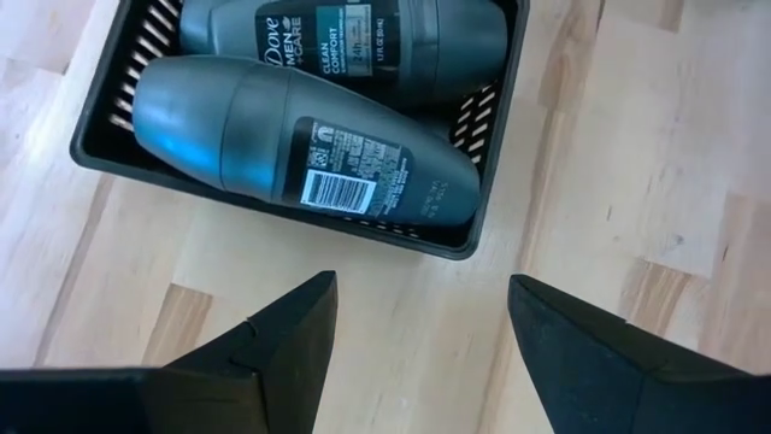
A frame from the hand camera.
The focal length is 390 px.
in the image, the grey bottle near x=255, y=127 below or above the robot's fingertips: Above.
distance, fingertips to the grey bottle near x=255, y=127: 7.0 centimeters.
